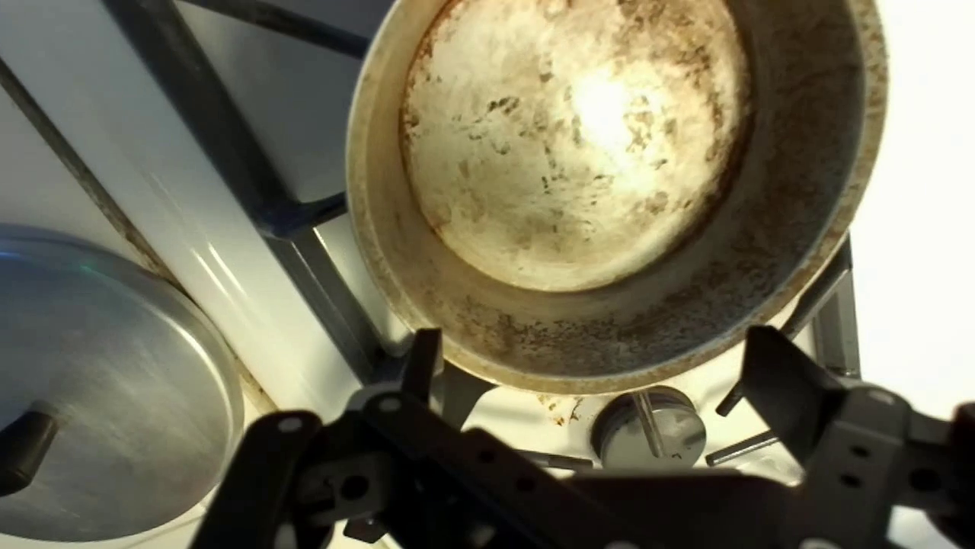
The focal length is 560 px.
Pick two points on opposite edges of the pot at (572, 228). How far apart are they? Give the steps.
True size ≈ 16.1 cm
Edges: (348, 197), (861, 197)
Size in the image = 861 - 348 = 513 px
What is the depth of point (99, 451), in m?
0.25
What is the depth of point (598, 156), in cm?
22.3
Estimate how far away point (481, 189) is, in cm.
22.6
